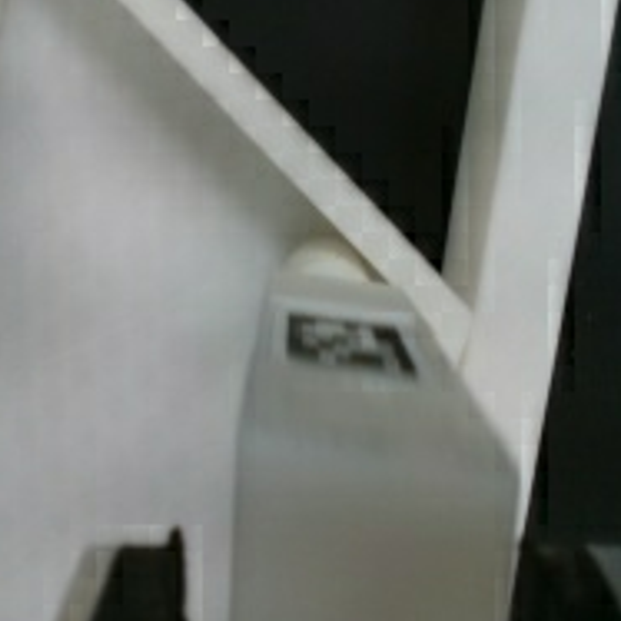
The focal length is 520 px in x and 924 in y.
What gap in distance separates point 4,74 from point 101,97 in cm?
2.5

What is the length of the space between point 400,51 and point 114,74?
0.255ft

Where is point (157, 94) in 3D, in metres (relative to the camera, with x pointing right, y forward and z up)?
(-0.041, 0.142, 0.033)

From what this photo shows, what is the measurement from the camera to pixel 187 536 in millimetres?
157

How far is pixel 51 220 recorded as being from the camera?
14.6 centimetres

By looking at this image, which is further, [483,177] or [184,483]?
[184,483]

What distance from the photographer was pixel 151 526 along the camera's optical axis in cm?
15.7

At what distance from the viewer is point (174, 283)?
149mm

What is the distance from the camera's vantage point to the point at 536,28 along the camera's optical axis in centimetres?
11.7

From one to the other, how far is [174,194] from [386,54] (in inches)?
2.48

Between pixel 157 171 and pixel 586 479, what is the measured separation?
138mm

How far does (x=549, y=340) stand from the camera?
12.5cm

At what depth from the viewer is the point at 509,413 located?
0.416ft

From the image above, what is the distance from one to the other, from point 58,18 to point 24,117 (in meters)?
0.018

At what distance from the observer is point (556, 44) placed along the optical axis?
0.117 m

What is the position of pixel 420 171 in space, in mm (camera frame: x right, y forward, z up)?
(31, 150, 23)

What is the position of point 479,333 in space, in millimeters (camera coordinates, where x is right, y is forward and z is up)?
(40, 125, -3)

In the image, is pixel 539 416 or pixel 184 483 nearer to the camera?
pixel 539 416

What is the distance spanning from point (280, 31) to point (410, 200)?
0.149 feet

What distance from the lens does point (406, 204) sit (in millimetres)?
151

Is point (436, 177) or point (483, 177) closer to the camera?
point (483, 177)
